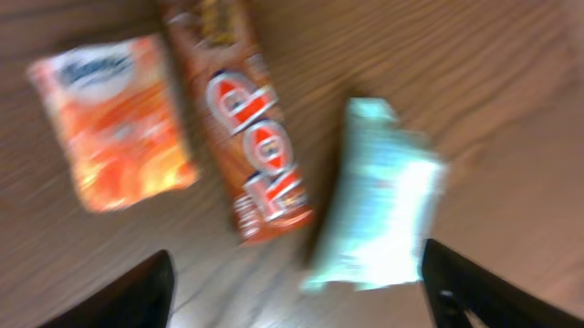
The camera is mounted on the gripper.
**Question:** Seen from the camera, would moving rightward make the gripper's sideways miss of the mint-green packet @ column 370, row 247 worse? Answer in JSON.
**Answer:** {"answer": "no"}

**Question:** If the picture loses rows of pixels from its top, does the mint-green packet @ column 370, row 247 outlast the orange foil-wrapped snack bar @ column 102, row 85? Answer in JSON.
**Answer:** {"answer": "yes"}

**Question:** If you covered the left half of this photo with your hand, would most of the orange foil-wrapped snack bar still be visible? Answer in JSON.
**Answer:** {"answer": "no"}

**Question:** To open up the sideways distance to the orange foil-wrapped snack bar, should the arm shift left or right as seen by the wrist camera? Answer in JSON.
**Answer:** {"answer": "right"}

